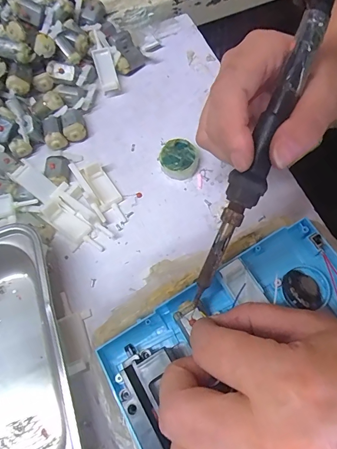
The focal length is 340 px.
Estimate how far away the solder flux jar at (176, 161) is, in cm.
30.3
